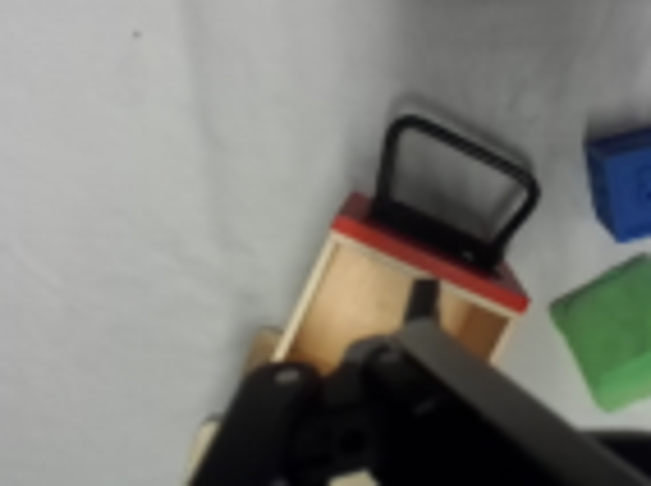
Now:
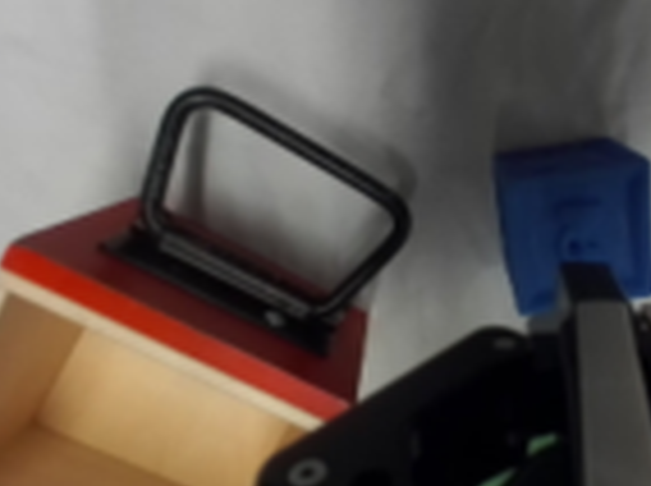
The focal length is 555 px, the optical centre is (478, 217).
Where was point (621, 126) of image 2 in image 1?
out of view
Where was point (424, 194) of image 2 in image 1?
[539, 173]
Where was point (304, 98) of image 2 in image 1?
[459, 116]
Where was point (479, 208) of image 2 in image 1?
[576, 180]
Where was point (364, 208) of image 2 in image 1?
[500, 186]
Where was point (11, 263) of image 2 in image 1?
[337, 225]
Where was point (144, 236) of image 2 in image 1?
[380, 211]
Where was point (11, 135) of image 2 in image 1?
[274, 157]
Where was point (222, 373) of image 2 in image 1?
[451, 284]
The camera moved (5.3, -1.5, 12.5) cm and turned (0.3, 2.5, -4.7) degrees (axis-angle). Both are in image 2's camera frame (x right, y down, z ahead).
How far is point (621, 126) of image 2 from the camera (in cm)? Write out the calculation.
Same point in image 1: out of view, so can't triangulate
Depth ≈ 25.5 cm
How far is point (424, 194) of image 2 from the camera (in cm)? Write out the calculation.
Same point in image 1: (539, 173)
Lens distortion: small
With the camera's turn undone = (539, 173) rotated by (-0.3, -2.5, 4.7) degrees = (518, 180)
Parallax in x = 518 − 424 = 94 px
Pixels from centre = 518 − 478 = 40 px
Depth = (focal length × move right − pixels from centre × move ahead) ÷ parallax = (555 × 5.3 − 40 × 12.5) ÷ 94 = (2941.5 − 500) ÷ 94 = 2441.5 ÷ 94 = 26.0 cm
